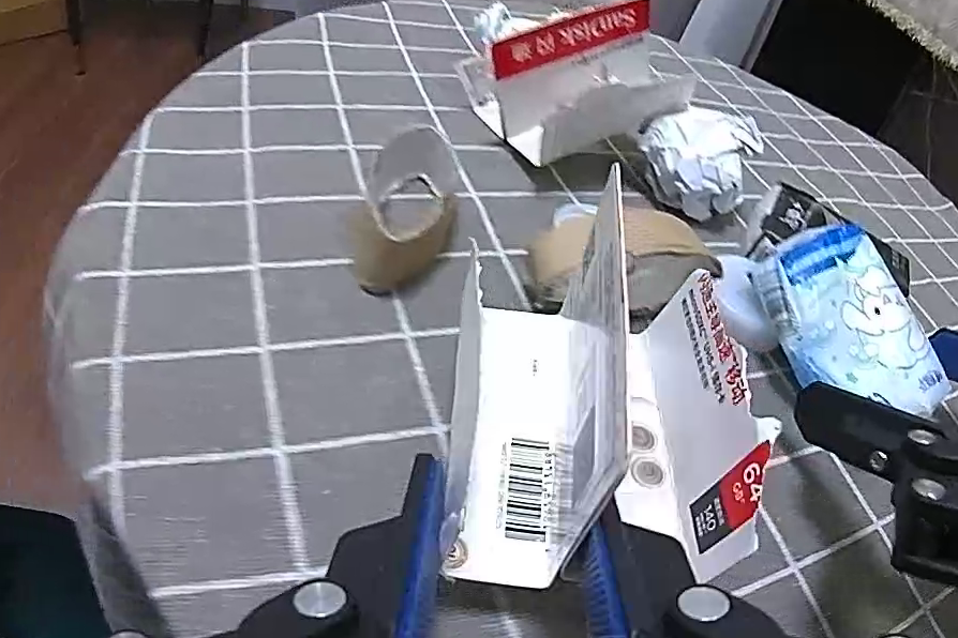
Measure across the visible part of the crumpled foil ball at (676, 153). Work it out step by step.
Real size ≈ 4.6 cm
Edge pixels: (637, 140), (743, 177)
Apparent size = √((743 − 637)² + (177 − 140)²) = 112 px
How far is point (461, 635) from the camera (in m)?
0.127
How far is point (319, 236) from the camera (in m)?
0.204
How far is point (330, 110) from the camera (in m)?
0.260
